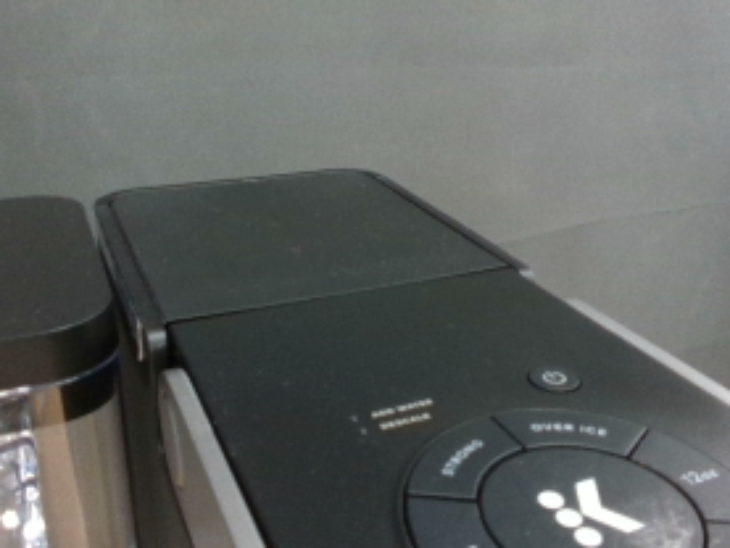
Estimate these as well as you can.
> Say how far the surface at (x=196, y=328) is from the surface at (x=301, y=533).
85 mm
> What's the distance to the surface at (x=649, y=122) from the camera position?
638 mm
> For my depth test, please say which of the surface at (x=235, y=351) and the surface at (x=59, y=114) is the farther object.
The surface at (x=59, y=114)
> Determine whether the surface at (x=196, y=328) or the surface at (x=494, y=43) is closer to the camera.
The surface at (x=196, y=328)
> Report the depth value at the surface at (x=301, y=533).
140 mm
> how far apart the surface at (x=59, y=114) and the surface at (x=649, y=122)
440 mm
